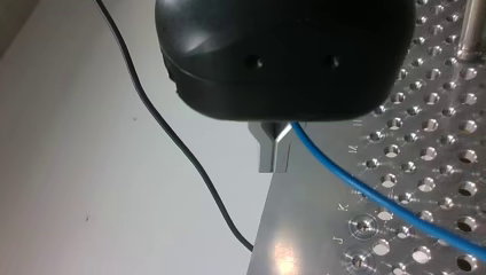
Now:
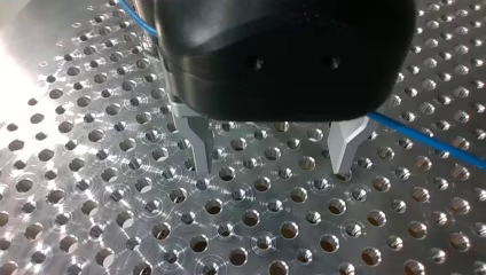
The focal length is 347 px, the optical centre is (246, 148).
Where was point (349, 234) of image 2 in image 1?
out of view
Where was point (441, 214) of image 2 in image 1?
out of view
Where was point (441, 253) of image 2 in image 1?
out of view
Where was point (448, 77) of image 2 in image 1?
out of view
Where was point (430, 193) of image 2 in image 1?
out of view
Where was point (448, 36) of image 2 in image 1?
out of view
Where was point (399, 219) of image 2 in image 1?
out of view
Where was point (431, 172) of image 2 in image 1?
out of view
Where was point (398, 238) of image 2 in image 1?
out of view
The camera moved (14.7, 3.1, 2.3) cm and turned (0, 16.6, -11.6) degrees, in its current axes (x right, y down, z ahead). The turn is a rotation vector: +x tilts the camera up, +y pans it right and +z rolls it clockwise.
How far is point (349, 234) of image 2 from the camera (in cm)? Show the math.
In image 1: out of view, so can't triangulate
Depth ≈ 17.7 cm
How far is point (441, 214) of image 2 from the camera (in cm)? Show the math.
In image 1: out of view, so can't triangulate
Depth ≈ 17.9 cm
